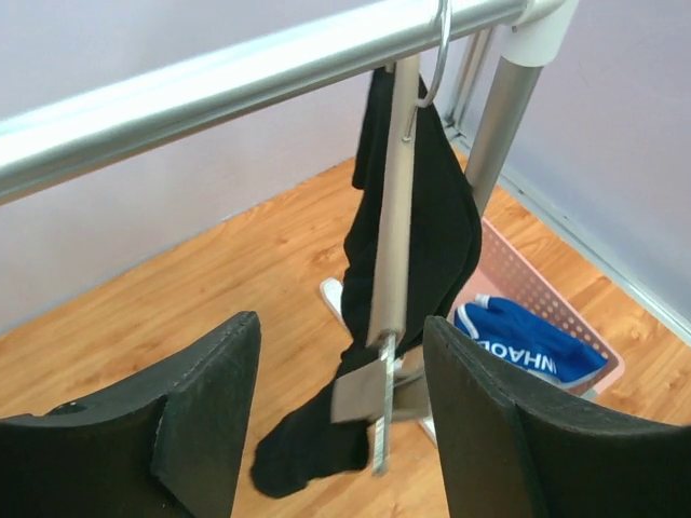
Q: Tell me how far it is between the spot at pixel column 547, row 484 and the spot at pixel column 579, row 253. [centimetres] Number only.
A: 81.2
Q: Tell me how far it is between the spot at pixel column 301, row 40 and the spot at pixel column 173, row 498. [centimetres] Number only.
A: 12.0
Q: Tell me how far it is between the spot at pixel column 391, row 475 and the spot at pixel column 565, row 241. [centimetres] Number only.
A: 49.2
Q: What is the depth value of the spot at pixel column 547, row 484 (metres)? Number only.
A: 0.061
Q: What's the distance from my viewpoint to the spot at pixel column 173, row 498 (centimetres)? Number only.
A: 8.3
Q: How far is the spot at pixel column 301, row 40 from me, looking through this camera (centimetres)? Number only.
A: 13.5
